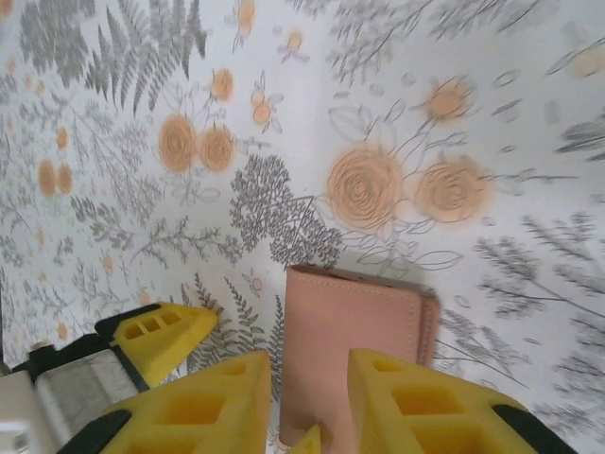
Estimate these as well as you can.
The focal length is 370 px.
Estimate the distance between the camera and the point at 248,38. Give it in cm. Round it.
22 cm
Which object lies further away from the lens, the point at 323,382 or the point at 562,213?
the point at 323,382
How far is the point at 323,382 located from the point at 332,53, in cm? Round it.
17 cm
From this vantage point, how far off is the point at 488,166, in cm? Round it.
15 cm
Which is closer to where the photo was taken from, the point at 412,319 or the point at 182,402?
the point at 182,402
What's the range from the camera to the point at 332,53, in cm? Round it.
19 cm
